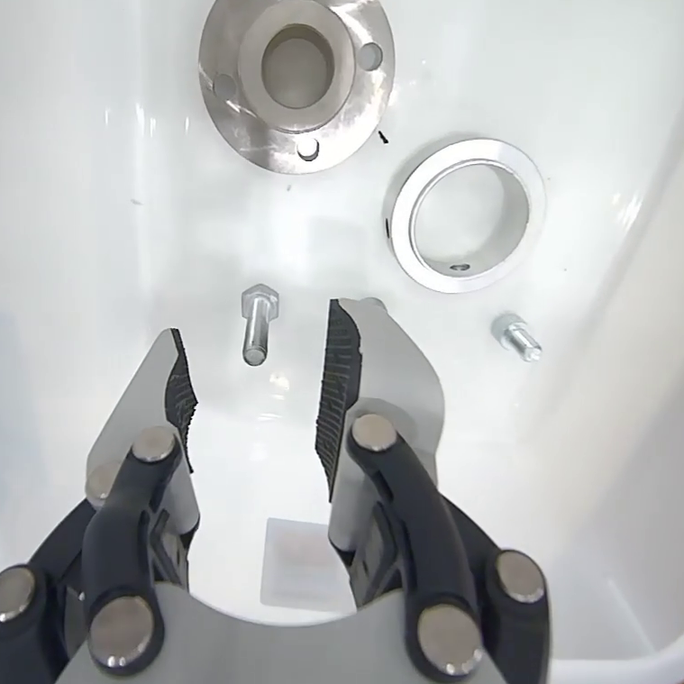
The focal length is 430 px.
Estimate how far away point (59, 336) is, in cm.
17.4
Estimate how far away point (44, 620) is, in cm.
6.3
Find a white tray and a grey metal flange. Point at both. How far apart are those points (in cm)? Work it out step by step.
White tray: pixel (638, 383), depth ≈ 17.8 cm
Grey metal flange: pixel (297, 63), depth ≈ 11.0 cm
Difference in the image plane ≈ 17.5 cm
Depth difference = 17.8 - 11.0 = 6.8 cm
Total distance = √(difference in the image plane² + depth difference²) = √(17.5² + 6.8²) = 18.8 cm
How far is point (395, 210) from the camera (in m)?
0.14
